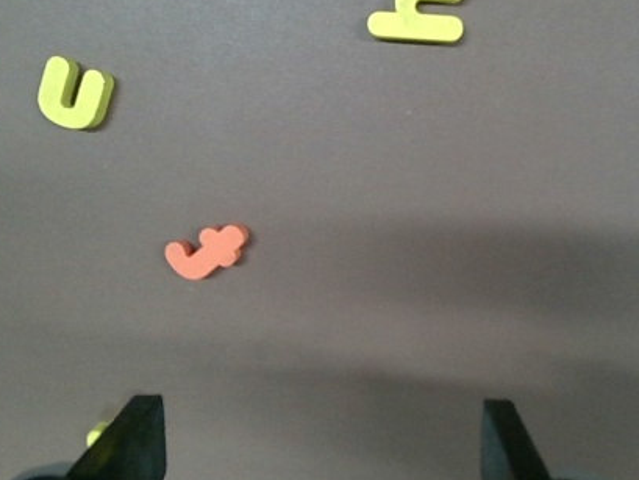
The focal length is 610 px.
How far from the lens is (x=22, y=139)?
0.24 metres

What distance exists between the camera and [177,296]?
9.80 inches

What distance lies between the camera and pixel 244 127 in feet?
0.76

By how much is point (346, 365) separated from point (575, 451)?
0.10 m

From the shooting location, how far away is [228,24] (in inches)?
8.85

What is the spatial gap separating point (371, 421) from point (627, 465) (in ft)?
0.34

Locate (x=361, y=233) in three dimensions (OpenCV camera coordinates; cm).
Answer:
(1.6, -0.3, 23.4)

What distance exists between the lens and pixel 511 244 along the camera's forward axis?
0.23 m

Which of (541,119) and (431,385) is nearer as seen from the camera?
(541,119)

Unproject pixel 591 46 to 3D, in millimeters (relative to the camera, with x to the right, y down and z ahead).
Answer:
(99, -70, 208)

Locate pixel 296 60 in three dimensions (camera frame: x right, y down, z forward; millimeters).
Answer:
(-9, -67, 224)

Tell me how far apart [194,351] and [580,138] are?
172 mm

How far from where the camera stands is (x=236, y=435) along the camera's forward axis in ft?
0.84

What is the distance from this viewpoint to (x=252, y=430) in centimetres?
25.6

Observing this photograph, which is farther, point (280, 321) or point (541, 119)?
point (280, 321)

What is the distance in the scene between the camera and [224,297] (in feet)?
0.81

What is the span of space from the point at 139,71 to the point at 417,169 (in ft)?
0.37

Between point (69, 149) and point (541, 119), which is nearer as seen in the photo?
point (541, 119)

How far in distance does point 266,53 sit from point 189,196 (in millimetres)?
63

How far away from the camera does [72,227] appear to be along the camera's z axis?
9.81 inches

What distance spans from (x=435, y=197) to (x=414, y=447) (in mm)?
102
